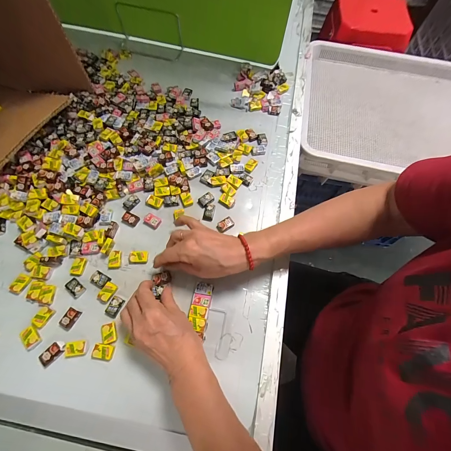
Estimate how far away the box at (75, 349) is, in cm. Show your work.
Edges: (64, 349), (86, 349)
Real size ≈ 2.9 cm
Size in pixels = 86 − 64 = 22 px
Focal length ≈ 240 px
Depth = focal length × real size ÷ size in pixels = 240 × 2.9 ÷ 22 = 31.6 cm
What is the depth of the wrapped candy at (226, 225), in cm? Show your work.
Edges: (217, 230), (232, 219)
Real size ≈ 3.1 cm
Size in pixels = √((232 − 217)² + (230 − 219)²) = 19 px
Depth = focal length × real size ÷ size in pixels = 240 × 3.1 ÷ 19 = 39.2 cm
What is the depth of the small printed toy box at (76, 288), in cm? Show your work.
Edges: (68, 281), (81, 295)
Real size ≈ 2.8 cm
Size in pixels = √((81 − 68)² + (295 − 281)²) = 19 px
Depth = focal length × real size ÷ size in pixels = 240 × 2.8 ÷ 19 = 35.4 cm
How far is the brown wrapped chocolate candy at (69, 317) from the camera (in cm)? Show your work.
Edges: (76, 309), (62, 328)
Real size ≈ 3.2 cm
Size in pixels = √((76 − 62)² + (328 − 309)²) = 24 px
Depth = focal length × real size ÷ size in pixels = 240 × 3.2 ÷ 24 = 32.0 cm
